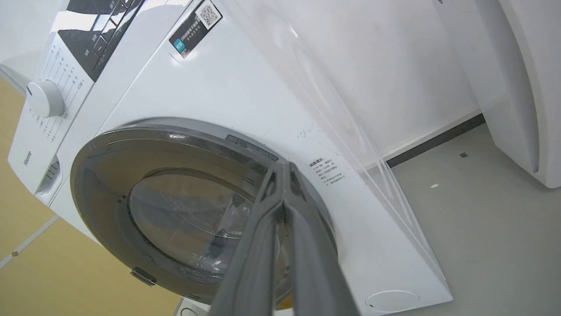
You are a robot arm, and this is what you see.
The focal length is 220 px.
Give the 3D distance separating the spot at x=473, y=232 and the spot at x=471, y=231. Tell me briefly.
I get 0.2 in.
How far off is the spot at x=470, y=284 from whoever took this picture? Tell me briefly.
I'd say 18.0 in.
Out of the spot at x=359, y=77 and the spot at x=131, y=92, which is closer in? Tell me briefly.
Pretty sure it's the spot at x=131, y=92.
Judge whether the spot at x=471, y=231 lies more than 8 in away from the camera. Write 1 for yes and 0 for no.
1
